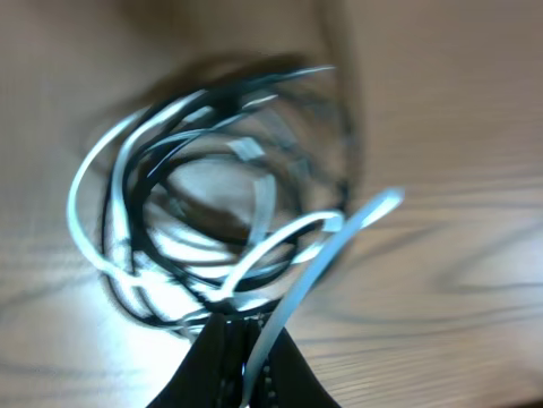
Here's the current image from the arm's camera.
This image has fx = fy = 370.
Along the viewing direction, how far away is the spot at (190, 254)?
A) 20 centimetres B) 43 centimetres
A
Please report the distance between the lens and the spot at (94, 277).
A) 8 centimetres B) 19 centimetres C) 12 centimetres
B
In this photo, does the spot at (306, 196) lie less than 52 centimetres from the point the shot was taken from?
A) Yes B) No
A
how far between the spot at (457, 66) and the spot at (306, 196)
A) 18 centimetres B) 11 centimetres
B
